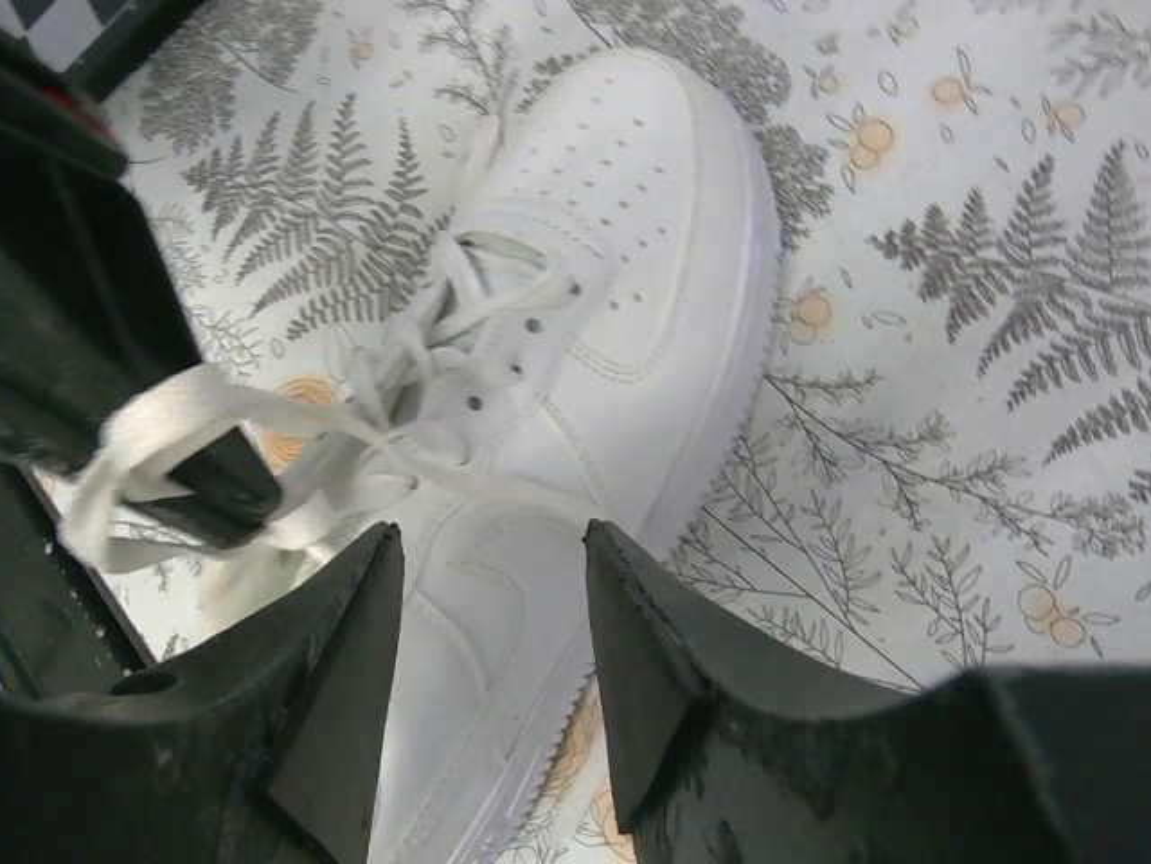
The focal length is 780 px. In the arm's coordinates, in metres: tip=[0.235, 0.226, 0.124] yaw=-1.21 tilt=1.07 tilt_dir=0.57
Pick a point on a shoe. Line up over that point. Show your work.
Shoe: at (544, 409)
Spot straight below the gripper: (563, 542)
Error right in the picture ≈ -0.004 m
Error up in the picture ≈ 0.034 m
Picture right, in the arm's axes = (cos(yaw), sin(yaw)) = (cos(-1.21), sin(-1.21)) = (0.353, -0.936)
Picture up, in the arm's axes = (-sin(yaw), cos(yaw)) = (0.936, 0.353)
Move = error right · picture right + error up · picture up = -0.004 · (0.353, -0.936) + 0.034 · (0.936, 0.353) = (0.030, 0.016) m
Goal = tip + move = (0.235, 0.226) + (0.030, 0.016) = (0.265, 0.242) m
Length of the move = √(0.030² + 0.016²) = 0.034 m
Already lined up (within 0.02 m)? 0.034 ≥ 0.02, so no
